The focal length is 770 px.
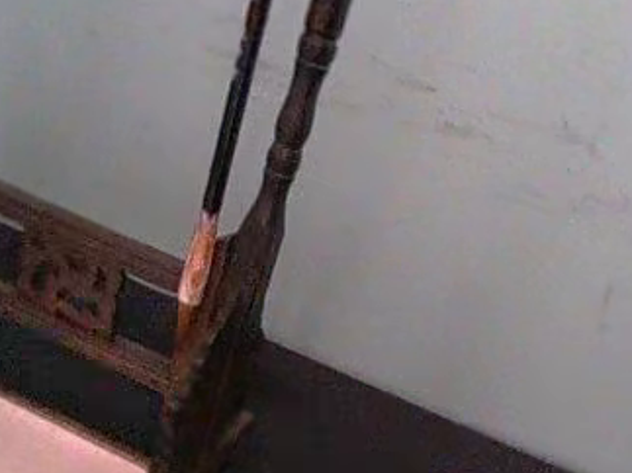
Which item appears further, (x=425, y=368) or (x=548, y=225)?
(x=425, y=368)

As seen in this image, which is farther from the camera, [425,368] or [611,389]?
[425,368]

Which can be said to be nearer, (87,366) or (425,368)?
(87,366)

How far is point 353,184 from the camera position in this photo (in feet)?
1.496

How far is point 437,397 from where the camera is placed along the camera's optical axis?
1.541 feet

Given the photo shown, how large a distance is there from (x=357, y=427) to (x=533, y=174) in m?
0.171

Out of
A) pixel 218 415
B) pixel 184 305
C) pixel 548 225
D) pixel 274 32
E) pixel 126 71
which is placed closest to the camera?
pixel 184 305

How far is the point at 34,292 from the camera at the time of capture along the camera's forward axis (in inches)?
13.62

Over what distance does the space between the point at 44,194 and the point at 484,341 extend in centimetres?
30.7

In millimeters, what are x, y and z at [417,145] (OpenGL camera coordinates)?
(57, 50, -436)

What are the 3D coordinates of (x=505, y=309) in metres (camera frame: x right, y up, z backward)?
(0.111, -0.043, -0.440)

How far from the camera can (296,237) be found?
0.478 meters

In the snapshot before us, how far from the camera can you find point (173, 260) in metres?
0.314

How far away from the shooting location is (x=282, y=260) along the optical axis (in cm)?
48.5

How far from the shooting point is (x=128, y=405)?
386mm

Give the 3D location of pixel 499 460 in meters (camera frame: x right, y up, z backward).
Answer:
(0.108, -0.131, -0.433)

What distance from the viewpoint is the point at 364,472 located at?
39.4 cm

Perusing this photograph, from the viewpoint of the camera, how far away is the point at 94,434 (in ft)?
1.193

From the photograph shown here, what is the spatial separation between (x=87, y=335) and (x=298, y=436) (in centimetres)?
12.9

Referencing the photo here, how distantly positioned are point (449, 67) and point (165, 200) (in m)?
0.199

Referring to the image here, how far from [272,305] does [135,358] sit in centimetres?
17.0

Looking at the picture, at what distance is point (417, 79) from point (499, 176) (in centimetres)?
6.9

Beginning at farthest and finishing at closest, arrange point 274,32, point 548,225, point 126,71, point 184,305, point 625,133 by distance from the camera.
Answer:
point 126,71 > point 274,32 > point 548,225 > point 625,133 > point 184,305
